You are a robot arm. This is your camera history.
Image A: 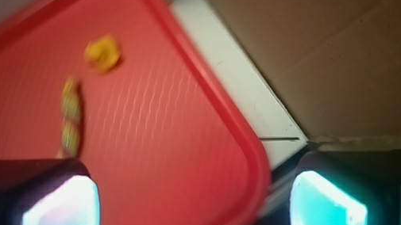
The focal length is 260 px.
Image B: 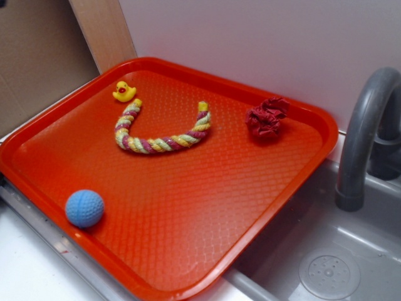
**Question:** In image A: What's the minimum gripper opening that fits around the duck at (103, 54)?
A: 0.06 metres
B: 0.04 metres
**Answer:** B

